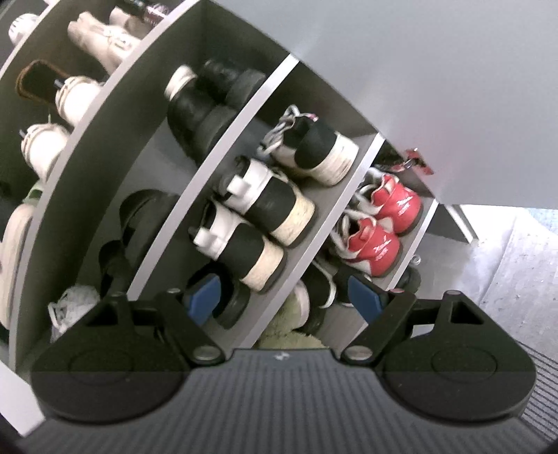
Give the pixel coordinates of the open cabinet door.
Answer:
(419, 70)

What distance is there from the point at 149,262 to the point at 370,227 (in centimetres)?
31.8

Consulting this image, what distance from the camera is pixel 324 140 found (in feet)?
1.08

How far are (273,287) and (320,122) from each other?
0.24 metres

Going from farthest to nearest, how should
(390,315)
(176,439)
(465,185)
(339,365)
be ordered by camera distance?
1. (465,185)
2. (390,315)
3. (339,365)
4. (176,439)

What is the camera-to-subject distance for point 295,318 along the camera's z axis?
1.384 feet

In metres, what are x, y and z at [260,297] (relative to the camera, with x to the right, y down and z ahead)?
(-0.036, 0.100, 0.376)

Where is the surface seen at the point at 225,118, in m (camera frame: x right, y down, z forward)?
(-0.070, -0.132, 0.282)

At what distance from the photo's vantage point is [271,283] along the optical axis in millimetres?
365

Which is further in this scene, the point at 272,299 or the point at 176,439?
the point at 272,299

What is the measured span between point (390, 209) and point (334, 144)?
14.3 cm

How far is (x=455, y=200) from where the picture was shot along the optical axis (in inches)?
14.04

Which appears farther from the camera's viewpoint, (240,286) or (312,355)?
(240,286)

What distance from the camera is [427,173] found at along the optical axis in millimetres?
355

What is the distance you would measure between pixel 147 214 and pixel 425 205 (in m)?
0.45

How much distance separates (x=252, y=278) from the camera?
1.163ft

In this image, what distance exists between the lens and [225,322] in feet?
1.25

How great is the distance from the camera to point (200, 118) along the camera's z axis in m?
0.29
